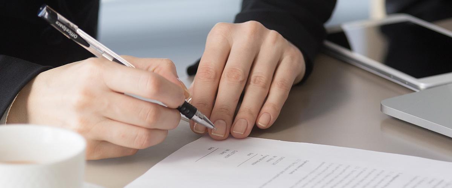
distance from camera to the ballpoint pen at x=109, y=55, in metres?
0.491m
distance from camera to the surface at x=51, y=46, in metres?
0.724m
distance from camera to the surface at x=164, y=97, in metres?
0.454m
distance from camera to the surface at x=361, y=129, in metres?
0.543m
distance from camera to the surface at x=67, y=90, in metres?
0.475m
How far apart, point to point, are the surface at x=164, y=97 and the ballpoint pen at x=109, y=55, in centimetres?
6.1cm
